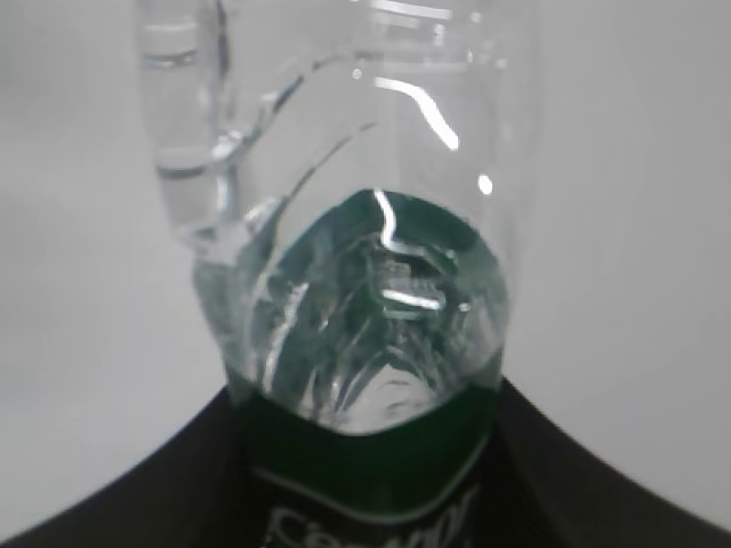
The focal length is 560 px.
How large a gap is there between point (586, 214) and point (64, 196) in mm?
328

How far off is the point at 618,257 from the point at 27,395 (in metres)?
0.37

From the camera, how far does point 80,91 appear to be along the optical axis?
268 millimetres

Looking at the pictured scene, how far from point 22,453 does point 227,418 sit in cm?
22.6

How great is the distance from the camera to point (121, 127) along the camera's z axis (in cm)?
29.5

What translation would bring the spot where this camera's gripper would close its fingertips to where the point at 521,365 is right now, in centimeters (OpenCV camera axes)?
(11.9, 6.1, 31.2)

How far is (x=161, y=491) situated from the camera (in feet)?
0.23

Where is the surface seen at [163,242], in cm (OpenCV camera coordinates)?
(-12.1, -0.6, 33.3)

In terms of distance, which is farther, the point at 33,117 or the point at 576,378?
the point at 576,378

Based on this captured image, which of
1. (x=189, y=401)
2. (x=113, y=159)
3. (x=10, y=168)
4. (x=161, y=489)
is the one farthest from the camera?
(x=189, y=401)

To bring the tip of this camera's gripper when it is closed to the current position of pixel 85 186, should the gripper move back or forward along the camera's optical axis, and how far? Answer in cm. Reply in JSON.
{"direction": "forward", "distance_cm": 15.6}

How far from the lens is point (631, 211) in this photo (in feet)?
1.31

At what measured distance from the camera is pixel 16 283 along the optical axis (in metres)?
0.25

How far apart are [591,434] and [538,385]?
5.8cm

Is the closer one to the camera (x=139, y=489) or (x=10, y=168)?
(x=139, y=489)

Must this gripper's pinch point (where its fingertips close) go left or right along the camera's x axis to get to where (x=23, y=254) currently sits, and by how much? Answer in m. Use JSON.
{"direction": "left", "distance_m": 0.150}

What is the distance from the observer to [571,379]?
1.411 ft

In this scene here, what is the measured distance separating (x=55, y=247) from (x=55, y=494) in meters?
0.12

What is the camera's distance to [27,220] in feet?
0.81

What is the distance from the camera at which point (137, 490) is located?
0.07 meters

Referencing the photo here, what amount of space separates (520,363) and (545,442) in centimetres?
36.7

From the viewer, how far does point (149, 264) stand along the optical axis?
0.33 metres

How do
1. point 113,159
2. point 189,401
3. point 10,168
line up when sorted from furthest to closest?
point 189,401
point 113,159
point 10,168

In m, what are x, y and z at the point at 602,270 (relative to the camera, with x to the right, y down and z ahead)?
(0.171, 0.012, 0.411)

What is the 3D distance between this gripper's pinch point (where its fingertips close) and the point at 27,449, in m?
0.22

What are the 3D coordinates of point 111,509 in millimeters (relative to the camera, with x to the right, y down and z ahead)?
(-30, 30, 66)
